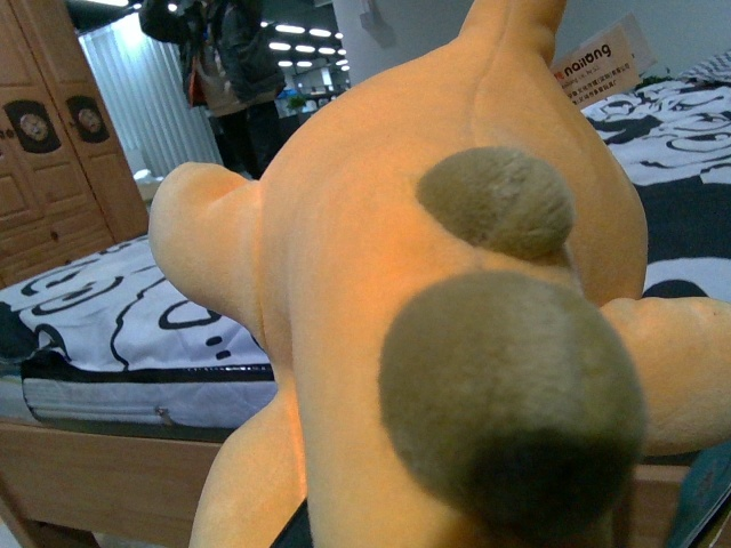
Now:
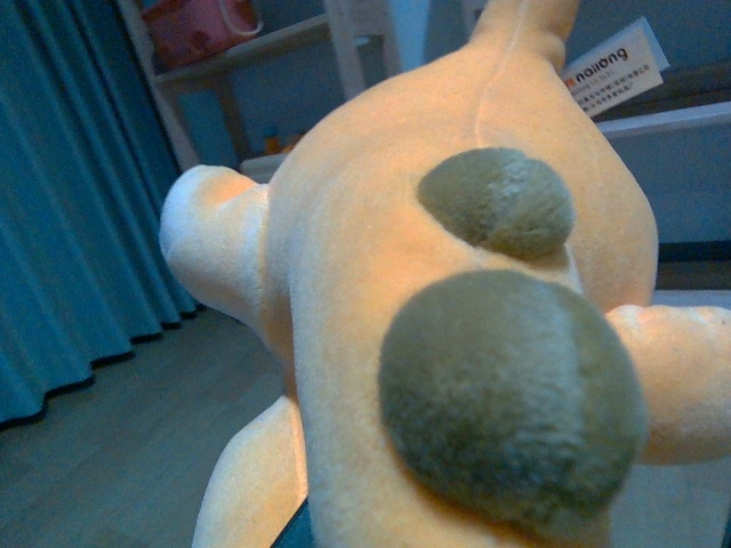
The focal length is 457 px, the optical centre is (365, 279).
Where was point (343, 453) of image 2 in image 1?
moved
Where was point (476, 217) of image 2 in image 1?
moved
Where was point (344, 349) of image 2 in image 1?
moved
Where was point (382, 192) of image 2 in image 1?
moved
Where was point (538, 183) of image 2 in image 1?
moved
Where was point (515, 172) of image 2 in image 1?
moved
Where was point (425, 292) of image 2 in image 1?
moved
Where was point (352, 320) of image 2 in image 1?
moved
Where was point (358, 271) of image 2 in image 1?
moved
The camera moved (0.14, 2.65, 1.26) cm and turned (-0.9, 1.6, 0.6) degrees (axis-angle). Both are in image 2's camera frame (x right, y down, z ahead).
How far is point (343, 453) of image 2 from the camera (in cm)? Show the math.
In image 1: it moved, so can't triangulate
Estimated depth ~ 6.0 cm
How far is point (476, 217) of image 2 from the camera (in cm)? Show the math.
In image 1: it moved, so can't triangulate
Estimated depth ~ 6.3 cm
